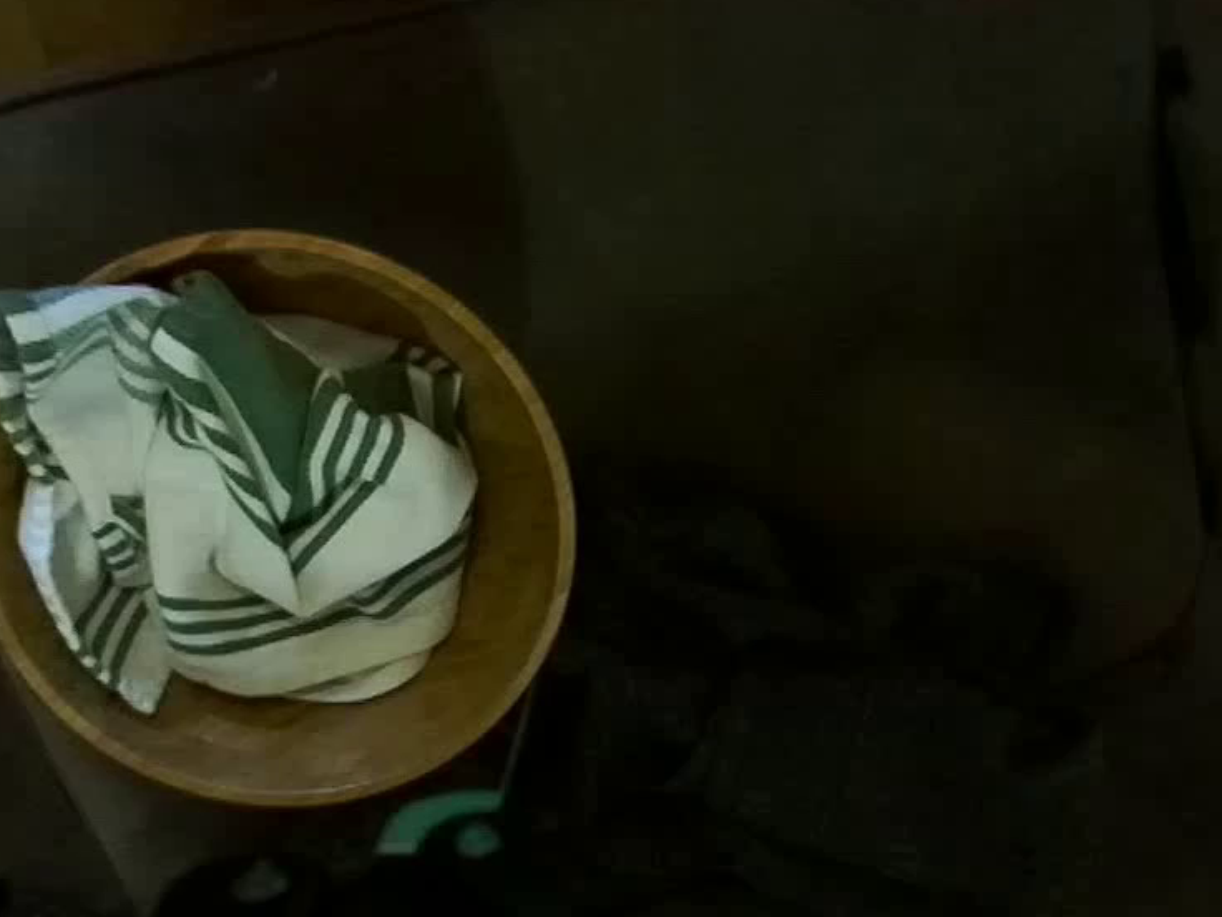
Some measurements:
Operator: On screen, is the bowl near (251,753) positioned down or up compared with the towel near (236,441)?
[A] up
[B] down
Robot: [B]
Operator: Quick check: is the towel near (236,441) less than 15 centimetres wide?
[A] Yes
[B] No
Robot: [B]
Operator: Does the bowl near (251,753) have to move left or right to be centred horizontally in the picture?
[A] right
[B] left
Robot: [A]
